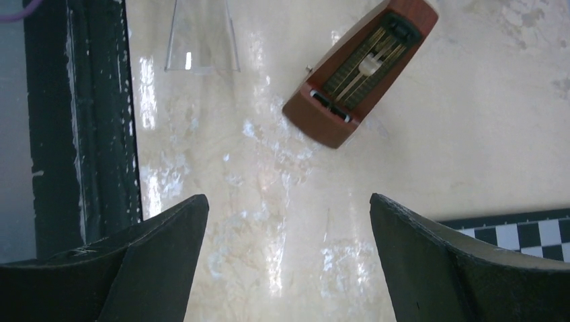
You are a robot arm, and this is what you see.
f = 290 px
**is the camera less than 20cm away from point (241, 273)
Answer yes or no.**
No.

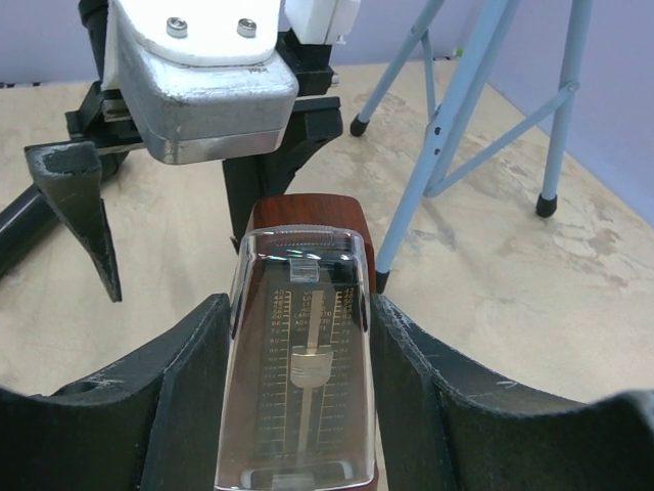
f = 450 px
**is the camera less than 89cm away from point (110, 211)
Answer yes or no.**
Yes.

